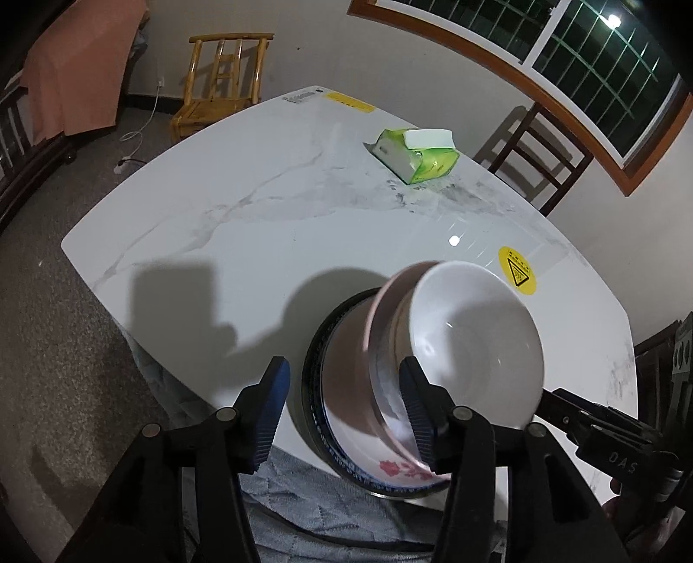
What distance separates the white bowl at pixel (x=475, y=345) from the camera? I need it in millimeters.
Approx. 184 mm.
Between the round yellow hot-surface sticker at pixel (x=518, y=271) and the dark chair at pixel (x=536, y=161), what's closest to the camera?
The round yellow hot-surface sticker.
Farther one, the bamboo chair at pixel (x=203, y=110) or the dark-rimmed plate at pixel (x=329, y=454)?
The bamboo chair.
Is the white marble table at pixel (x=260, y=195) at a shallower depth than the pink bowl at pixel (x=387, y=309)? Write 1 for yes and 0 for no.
0
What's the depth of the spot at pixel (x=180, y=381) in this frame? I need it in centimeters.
Approx. 18.8 cm.
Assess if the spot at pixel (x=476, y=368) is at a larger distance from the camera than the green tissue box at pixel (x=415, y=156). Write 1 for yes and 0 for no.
0
